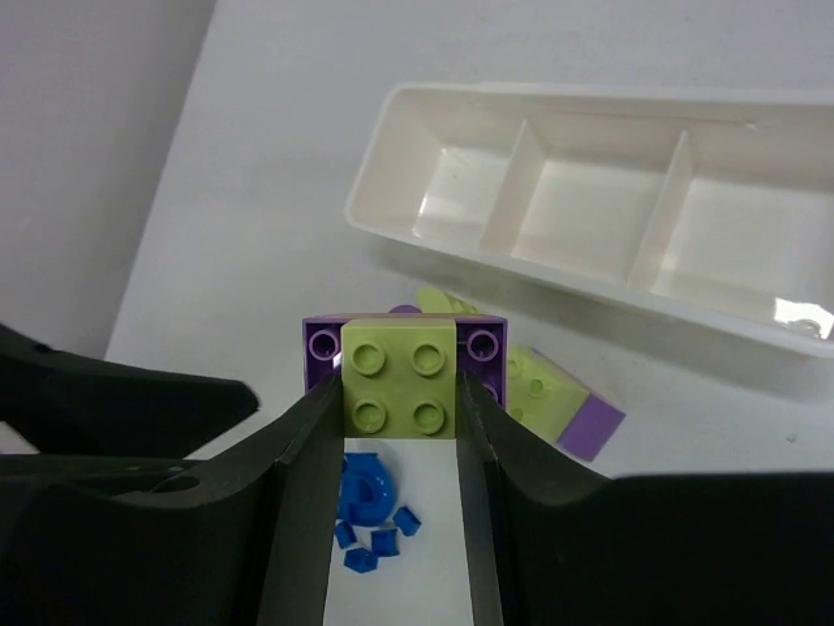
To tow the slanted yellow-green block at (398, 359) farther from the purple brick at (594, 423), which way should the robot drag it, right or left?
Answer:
left
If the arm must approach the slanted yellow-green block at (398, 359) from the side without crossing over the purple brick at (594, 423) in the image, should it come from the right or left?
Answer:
left
